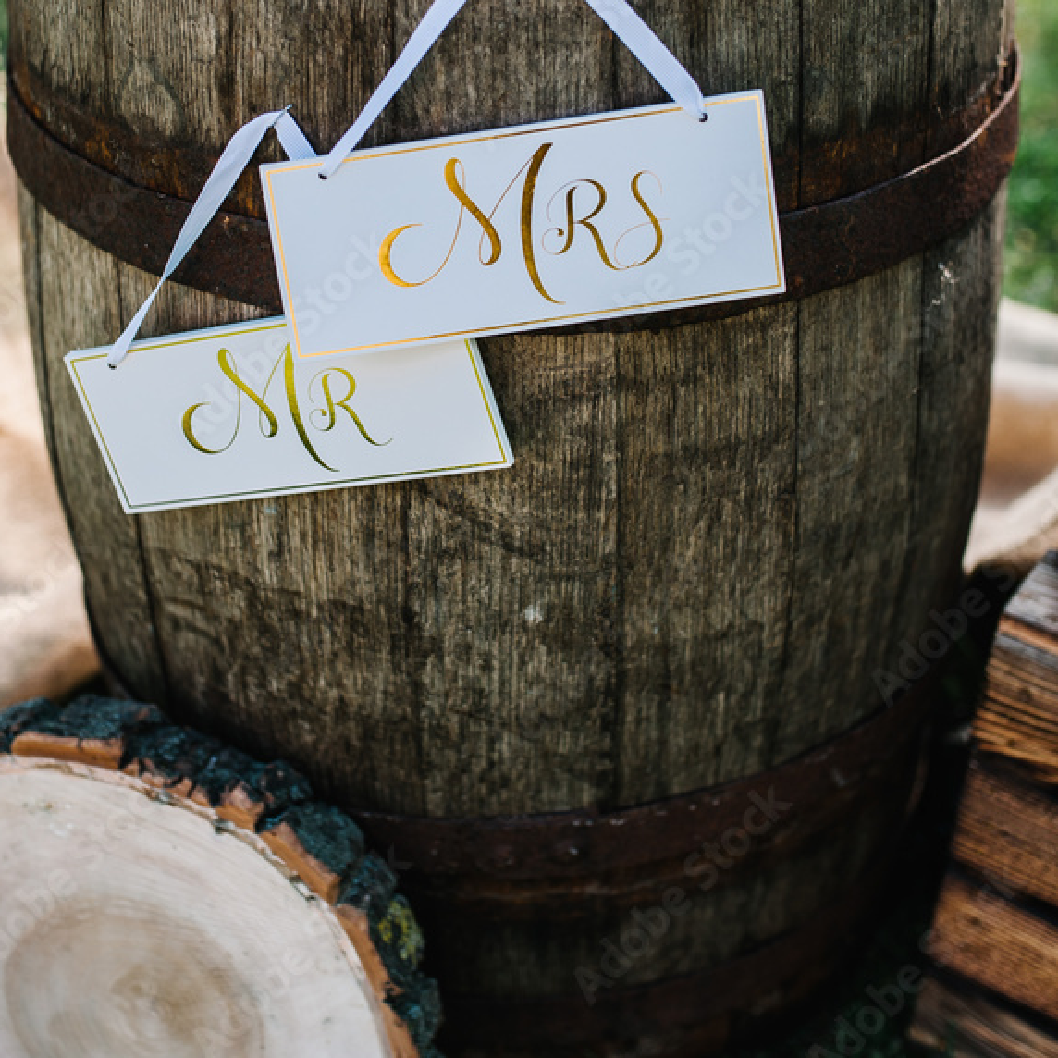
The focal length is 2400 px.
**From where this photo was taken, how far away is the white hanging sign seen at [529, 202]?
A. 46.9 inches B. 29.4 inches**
A

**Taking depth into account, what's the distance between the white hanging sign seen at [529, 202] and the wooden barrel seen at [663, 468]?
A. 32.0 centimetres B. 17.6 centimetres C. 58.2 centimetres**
B

